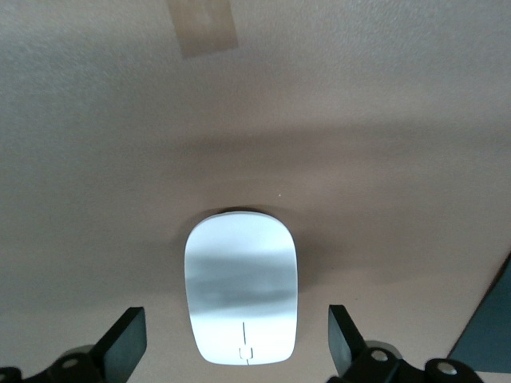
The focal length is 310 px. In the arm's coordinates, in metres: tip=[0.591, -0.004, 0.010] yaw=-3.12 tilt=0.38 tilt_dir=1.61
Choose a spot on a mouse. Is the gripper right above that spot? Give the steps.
Mouse: at (241, 291)
Where the gripper would land: (238, 309)
Error right in the image: about 0.001 m
Error up in the image: about 0.011 m
Image right, in the arm's axes = (cos(yaw), sin(yaw)) = (cos(-3.12), sin(-3.12)) = (-1.000, -0.022)
Image up, in the arm's axes = (-sin(yaw), cos(yaw)) = (0.022, -1.000)
Move = error right * image right + error up * image up = 0.001 * (-1.000, -0.022) + 0.011 * (0.022, -1.000) = (-0.001, -0.011) m
Goal = tip + move = (0.591, -0.004) + (-0.001, -0.011) = (0.590, -0.015) m
Length of the move = sqrt((-0.001)^2 + (-0.011)^2) = 0.011 m
Lined up (within 0.02 m)? 0.011 < 0.02, so yes
